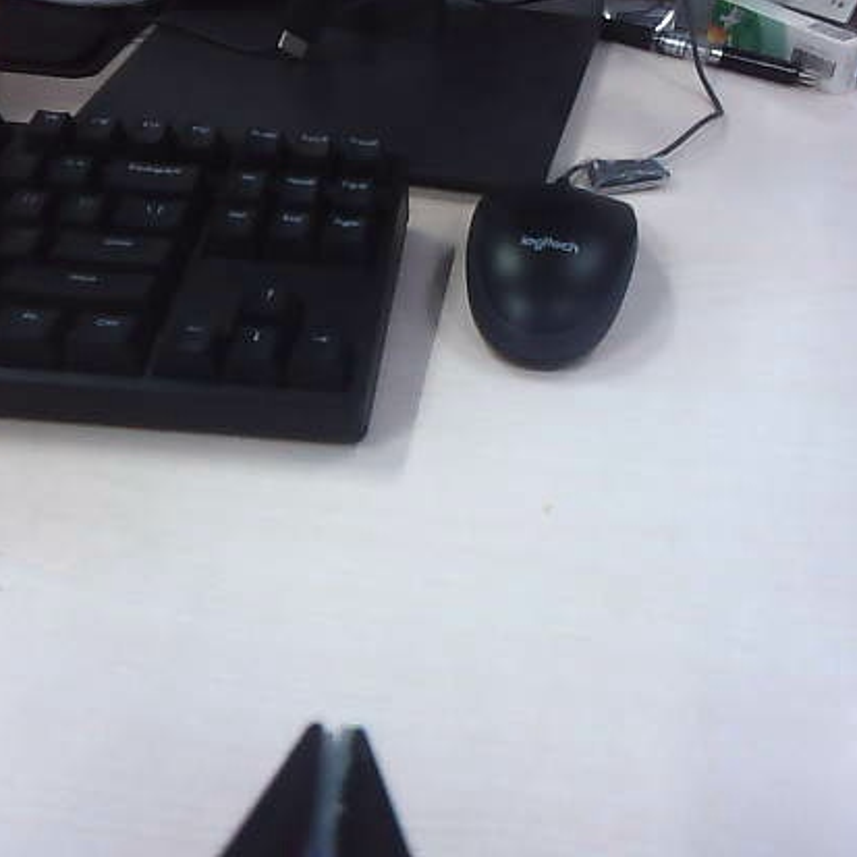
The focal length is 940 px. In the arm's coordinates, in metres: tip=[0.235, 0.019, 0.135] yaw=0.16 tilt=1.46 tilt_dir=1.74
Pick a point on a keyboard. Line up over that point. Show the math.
Keyboard: pixel (102, 270)
Where the gripper would land: below the image
Gap right in the image: about -0.099 m
Gap up in the image: about 0.213 m
Image right, in the arm's axes = (cos(yaw), sin(yaw)) = (cos(0.16), sin(0.16)) = (0.987, 0.159)
Image up, in the arm's axes = (-sin(yaw), cos(yaw)) = (-0.159, 0.987)
Move = gap right * image right + gap up * image up = -0.099 * (0.987, 0.159) + 0.213 * (-0.159, 0.987) = (-0.132, 0.194) m
Goal = tip + move = (0.235, 0.019) + (-0.132, 0.194) = (0.103, 0.213) m
Distance to move = sqrt((-0.132)^2 + 0.194^2) = 0.235 m
Lined up already (within 0.02 m)? 0.235 >= 0.02, so no
